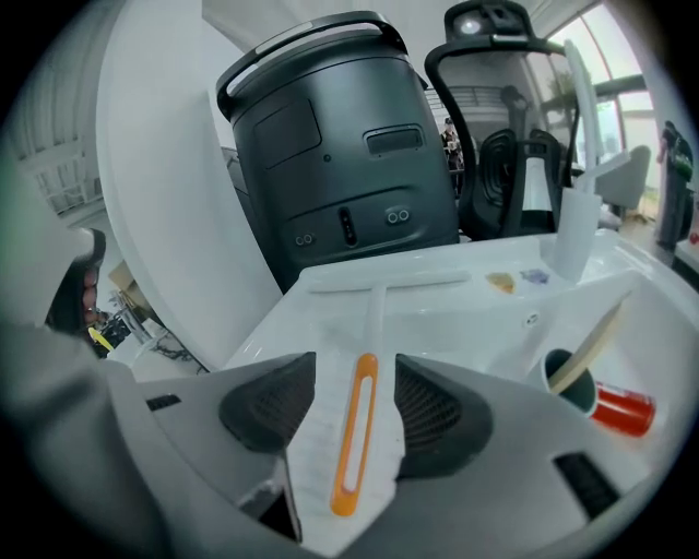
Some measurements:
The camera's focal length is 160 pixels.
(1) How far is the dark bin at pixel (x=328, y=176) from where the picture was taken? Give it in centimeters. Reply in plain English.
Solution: Its depth is about 31.5 centimetres.
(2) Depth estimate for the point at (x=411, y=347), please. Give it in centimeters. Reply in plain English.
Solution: 16.4 centimetres from the camera.
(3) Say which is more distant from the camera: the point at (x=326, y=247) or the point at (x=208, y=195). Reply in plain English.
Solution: The point at (x=326, y=247) lies farther out.
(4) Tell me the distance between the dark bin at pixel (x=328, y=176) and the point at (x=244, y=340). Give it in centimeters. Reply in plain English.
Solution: Roughly 39.2 centimetres in a straight line.
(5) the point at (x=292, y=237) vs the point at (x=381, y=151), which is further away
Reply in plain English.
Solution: It's the point at (x=292, y=237).
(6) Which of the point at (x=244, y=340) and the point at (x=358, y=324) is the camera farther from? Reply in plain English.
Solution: That's the point at (x=244, y=340).
